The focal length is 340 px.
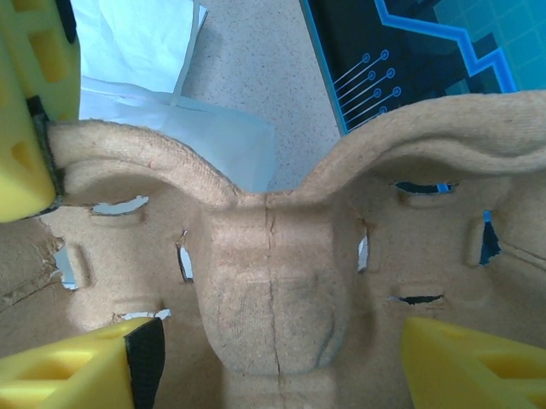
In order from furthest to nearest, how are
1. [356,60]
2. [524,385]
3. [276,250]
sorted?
1. [356,60]
2. [276,250]
3. [524,385]

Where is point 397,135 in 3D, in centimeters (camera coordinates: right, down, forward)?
(2.6, -1.5, 7.0)

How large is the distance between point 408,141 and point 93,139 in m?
0.067

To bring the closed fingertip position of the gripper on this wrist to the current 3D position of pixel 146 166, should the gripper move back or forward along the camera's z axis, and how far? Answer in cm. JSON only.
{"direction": "back", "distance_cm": 2.2}

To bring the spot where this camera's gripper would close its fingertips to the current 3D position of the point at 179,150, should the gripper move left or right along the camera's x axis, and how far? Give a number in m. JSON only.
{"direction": "left", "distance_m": 0.021}

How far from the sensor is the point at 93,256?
0.381 ft

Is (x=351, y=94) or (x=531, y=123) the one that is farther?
(x=351, y=94)

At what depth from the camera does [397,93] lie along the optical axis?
1.989 feet

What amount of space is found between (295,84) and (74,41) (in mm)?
616

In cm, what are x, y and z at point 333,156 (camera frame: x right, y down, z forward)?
(1.3, -1.1, 7.2)

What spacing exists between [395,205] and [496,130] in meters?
0.038

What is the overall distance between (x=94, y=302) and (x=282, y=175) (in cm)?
48.4

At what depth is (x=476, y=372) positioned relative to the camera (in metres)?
0.060

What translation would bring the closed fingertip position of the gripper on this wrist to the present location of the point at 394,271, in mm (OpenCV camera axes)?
(39, -13, 19)

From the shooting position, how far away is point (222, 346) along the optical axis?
8.6 centimetres

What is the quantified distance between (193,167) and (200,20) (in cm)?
54.6

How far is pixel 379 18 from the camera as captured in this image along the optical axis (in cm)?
60.7

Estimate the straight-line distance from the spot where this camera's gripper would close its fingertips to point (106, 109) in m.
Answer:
0.204

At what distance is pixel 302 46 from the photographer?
0.688 meters

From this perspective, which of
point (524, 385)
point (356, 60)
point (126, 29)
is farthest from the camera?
point (356, 60)

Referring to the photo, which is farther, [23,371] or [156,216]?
[156,216]

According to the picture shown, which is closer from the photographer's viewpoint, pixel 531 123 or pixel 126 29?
pixel 531 123

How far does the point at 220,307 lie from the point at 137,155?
4.1cm

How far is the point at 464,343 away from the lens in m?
0.071

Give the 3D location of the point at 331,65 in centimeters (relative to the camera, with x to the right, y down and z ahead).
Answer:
(12.4, -30.9, 71.9)

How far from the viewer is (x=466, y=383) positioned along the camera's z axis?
61 mm

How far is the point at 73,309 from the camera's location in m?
0.122
